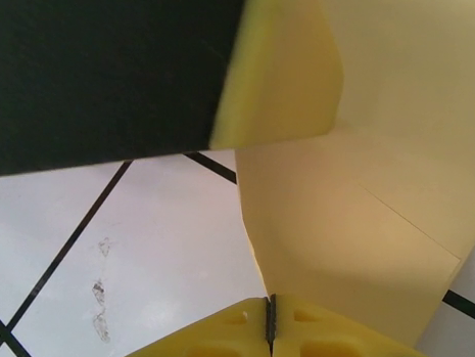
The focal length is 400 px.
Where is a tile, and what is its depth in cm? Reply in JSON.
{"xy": [162, 259], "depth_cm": 15.2}
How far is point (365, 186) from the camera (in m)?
0.138
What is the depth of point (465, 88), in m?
0.140
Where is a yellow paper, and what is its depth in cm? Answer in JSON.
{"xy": [464, 39], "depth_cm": 14.6}
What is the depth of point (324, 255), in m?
0.134
